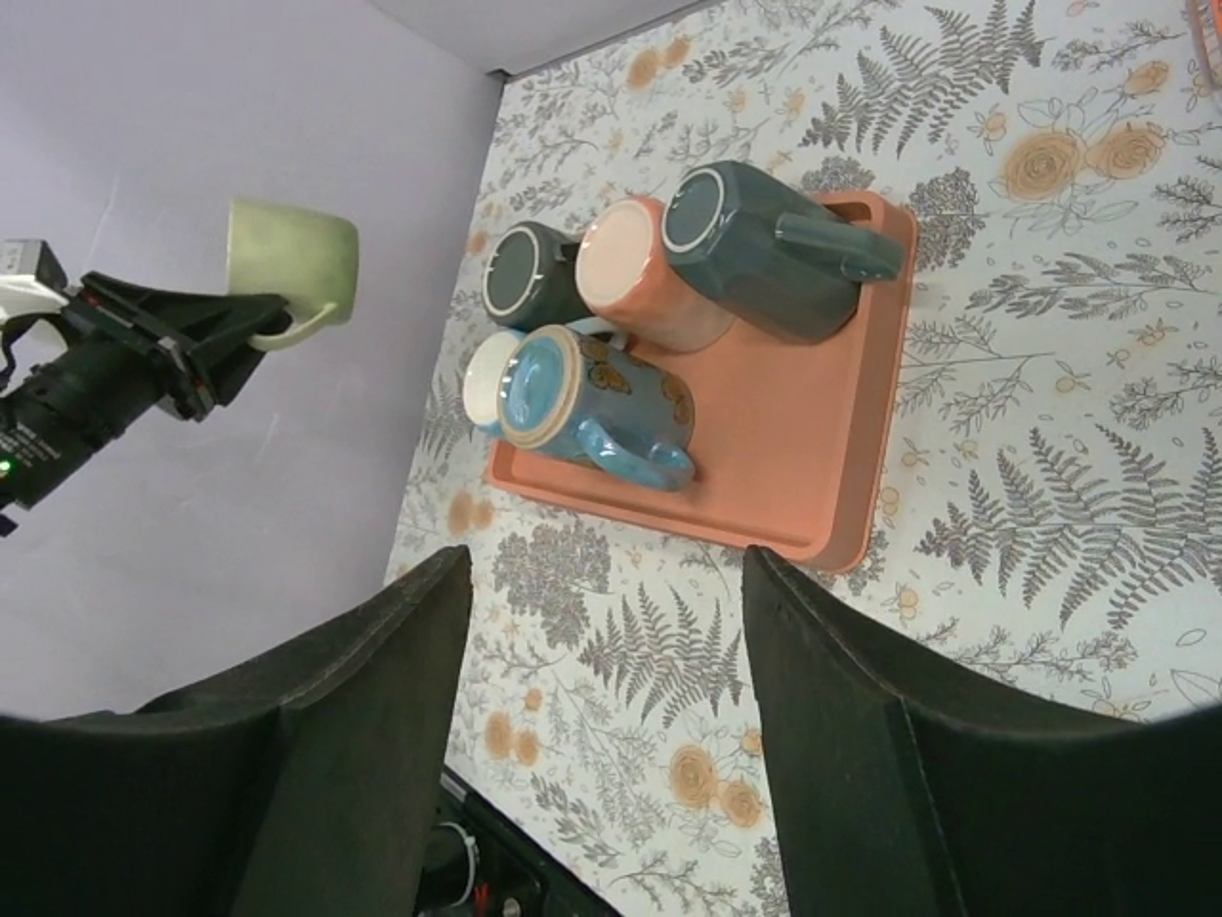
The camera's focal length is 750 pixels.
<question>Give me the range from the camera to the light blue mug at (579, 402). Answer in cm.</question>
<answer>Roughly 46.1 centimetres</answer>
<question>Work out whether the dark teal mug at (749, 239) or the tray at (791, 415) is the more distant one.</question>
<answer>The tray</answer>
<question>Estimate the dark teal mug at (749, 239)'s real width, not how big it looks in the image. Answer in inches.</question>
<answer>Roughly 2.9 inches</answer>
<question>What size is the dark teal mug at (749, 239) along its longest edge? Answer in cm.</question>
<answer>Roughly 12.3 centimetres</answer>
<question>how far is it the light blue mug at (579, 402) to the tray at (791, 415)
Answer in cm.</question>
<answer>Roughly 13.6 centimetres</answer>
